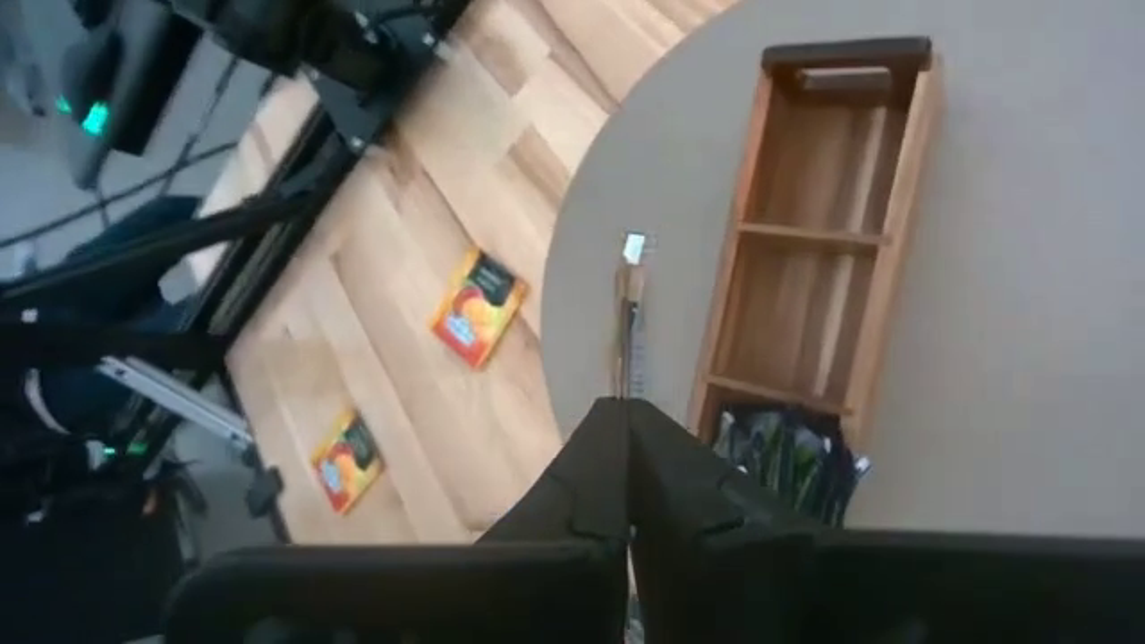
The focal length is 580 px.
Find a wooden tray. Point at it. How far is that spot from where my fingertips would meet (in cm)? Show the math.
Where the fingertips would meet: pixel (622, 424), depth ≈ 10.9 cm
Wooden tray: pixel (848, 99), depth ≈ 29.2 cm
Ahead = object depth - fingertip depth = 29.2 - 10.9 = 18.3 cm
Right of the fingertips ≈ 13.3 cm
Down from the fingertips ≈ -13.4 cm
Total distance = √(ahead² + right² + down²) = √(18.3² + 13.3² + (-13.4)²) = 26.3 cm
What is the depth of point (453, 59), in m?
0.475
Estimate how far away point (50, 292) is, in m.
0.465
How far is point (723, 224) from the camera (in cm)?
34.1
